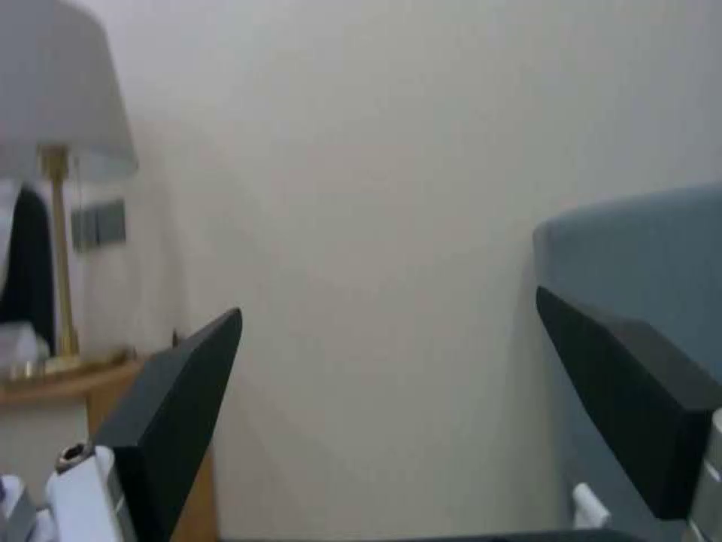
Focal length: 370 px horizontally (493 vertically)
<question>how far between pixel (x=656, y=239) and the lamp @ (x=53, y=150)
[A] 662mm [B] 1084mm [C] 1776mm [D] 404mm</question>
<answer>B</answer>
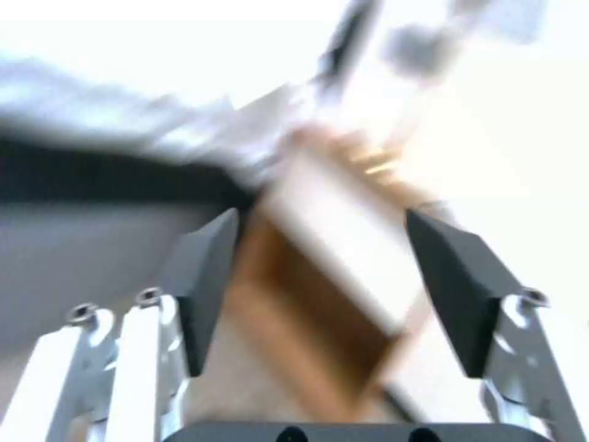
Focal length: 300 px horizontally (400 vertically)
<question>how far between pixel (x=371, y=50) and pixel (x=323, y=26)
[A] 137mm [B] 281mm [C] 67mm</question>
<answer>A</answer>
